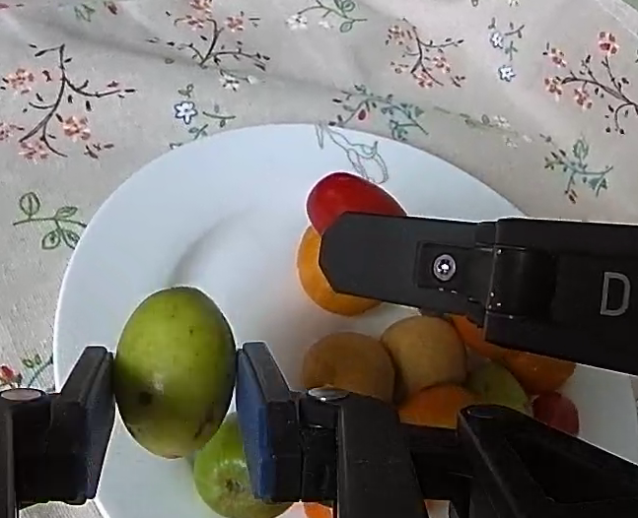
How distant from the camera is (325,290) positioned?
237 millimetres

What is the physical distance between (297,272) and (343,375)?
0.177 ft

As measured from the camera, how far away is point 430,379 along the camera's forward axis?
0.722ft

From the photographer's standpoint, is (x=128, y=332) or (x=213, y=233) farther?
(x=213, y=233)

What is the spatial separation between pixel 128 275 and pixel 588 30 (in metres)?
0.24

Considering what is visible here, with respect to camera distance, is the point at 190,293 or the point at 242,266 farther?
the point at 242,266

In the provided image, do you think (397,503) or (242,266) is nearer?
(397,503)

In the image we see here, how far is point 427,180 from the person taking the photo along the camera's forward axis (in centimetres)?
29.6

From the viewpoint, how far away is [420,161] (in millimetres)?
299

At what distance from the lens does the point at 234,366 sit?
14.6 centimetres

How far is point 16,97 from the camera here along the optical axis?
25.6cm

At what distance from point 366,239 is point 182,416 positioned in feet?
0.17

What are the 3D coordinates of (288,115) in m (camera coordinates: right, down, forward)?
(-0.012, -0.058, 0.298)

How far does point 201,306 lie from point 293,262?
11.0 centimetres

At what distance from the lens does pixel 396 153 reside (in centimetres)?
29.7

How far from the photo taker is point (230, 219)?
0.832 feet

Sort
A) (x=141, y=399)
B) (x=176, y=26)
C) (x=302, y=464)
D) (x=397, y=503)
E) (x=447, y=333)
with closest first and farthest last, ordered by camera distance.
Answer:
(x=397, y=503)
(x=302, y=464)
(x=141, y=399)
(x=447, y=333)
(x=176, y=26)

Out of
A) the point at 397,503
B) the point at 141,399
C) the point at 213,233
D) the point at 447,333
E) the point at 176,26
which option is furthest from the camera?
the point at 176,26

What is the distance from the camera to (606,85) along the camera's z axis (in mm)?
335

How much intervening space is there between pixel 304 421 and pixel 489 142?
25.5 centimetres

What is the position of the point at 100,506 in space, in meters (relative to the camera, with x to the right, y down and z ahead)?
(-0.052, 0.063, 0.171)

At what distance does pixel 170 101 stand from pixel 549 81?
20.0cm

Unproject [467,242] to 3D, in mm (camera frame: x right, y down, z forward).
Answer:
(28, -3, 135)
